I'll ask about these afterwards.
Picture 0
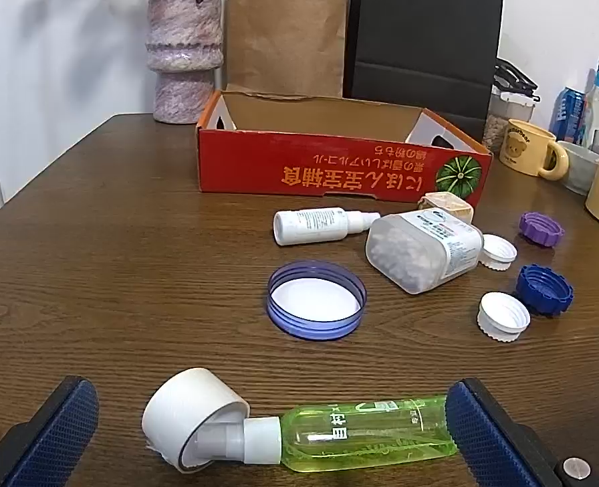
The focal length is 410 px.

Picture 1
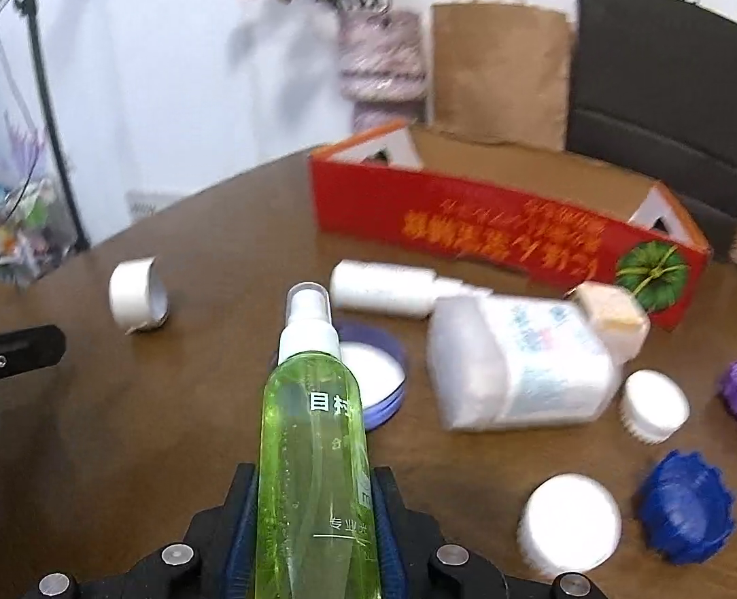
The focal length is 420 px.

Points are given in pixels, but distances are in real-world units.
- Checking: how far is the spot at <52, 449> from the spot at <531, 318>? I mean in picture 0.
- I get 0.33 m.
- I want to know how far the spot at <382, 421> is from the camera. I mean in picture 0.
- Around 0.17 m.
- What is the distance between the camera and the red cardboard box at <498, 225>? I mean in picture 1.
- Roughly 0.30 m.
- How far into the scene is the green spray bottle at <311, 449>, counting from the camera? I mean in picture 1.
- Its depth is about 0.10 m.
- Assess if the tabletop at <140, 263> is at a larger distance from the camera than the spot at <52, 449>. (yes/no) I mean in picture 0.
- Yes.
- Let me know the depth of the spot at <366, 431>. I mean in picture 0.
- 0.17 m, roughly.
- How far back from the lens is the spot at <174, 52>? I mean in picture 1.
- Roughly 0.79 m from the viewpoint.
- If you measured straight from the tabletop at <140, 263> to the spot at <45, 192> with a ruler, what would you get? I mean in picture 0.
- I get 0.20 m.
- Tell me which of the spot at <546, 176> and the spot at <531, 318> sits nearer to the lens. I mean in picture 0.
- Looks like the spot at <531, 318>.
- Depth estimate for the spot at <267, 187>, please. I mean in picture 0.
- About 0.43 m.
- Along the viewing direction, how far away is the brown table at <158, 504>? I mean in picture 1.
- Maybe 0.14 m.
